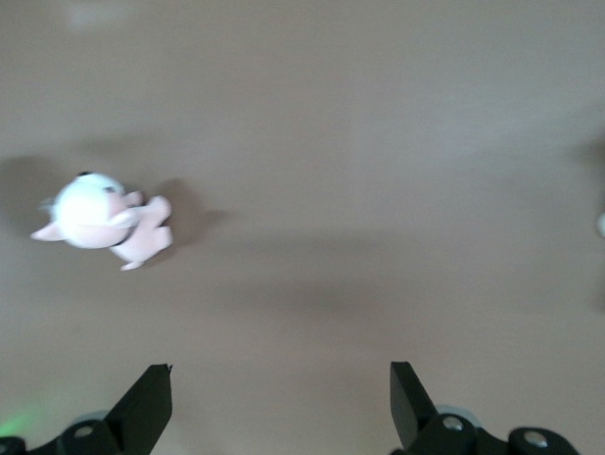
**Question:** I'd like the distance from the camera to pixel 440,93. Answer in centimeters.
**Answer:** around 54.1 centimeters

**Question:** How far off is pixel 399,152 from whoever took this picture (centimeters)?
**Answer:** around 56.6 centimeters

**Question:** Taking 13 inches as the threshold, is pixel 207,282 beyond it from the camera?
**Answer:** yes

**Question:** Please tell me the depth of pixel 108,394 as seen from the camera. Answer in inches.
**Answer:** around 31.0 inches

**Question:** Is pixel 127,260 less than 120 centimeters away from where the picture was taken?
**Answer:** yes

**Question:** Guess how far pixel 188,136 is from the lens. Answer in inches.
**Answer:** around 25.9 inches

